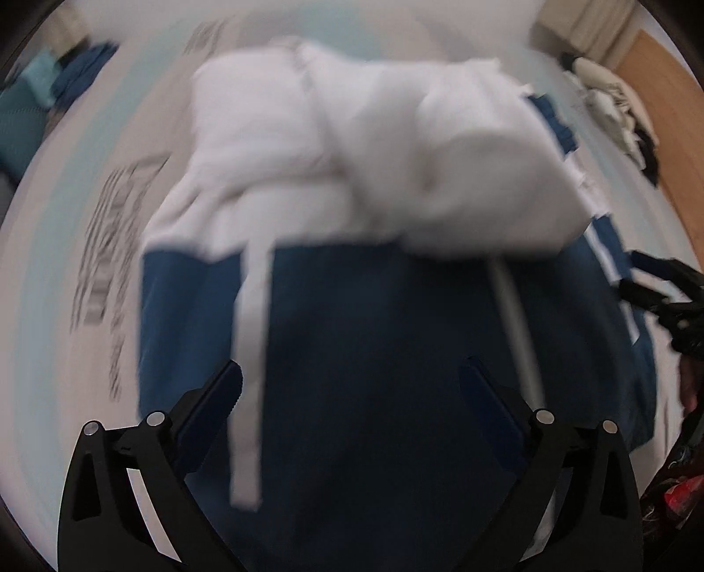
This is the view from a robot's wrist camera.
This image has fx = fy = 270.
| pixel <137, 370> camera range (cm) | 14.8 |
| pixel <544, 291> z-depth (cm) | 18.7 |
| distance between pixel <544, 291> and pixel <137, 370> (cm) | 32.5 |
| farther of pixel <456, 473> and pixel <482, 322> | pixel <482, 322> |
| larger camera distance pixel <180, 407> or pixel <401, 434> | pixel <401, 434> |
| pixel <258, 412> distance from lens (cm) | 13.9 |
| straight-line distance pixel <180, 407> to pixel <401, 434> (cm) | 11.9 |
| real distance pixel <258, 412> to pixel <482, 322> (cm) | 15.6 |
